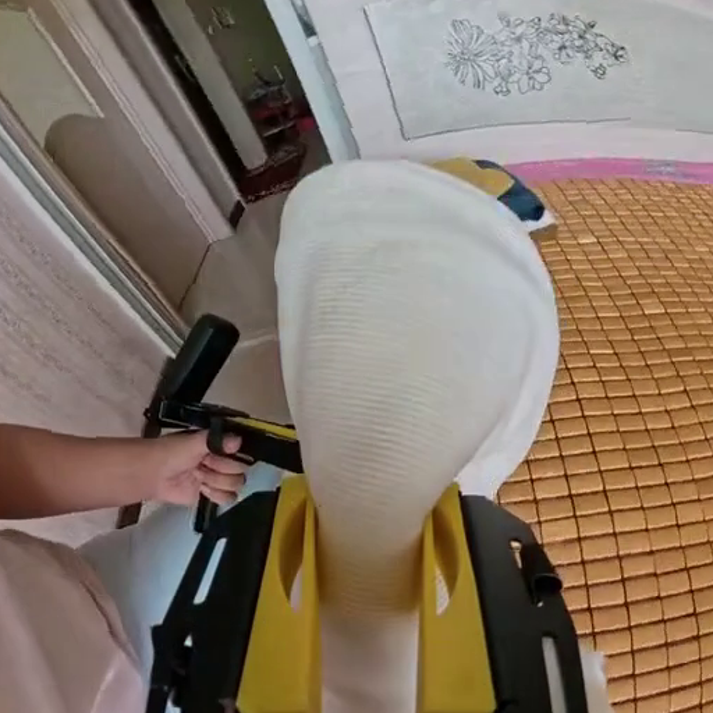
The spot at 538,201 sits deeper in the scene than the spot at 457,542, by 50 cm.
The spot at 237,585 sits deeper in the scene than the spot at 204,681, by 2 cm.
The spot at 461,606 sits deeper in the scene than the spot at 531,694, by 2 cm.
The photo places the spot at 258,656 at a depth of 5 cm.
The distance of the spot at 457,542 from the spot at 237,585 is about 5 cm.
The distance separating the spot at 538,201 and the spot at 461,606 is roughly 66 cm.
